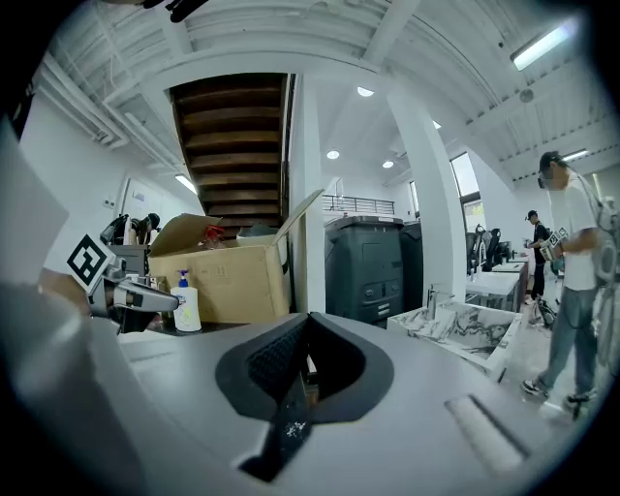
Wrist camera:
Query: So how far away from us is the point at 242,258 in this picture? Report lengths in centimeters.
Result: 44.3 centimeters
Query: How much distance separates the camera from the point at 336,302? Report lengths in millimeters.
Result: 938 millimeters
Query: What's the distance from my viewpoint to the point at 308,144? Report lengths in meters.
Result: 0.790 meters
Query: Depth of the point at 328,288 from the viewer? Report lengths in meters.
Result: 1.047 meters
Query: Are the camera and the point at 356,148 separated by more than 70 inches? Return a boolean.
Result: true
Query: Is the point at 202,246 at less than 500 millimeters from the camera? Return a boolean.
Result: false
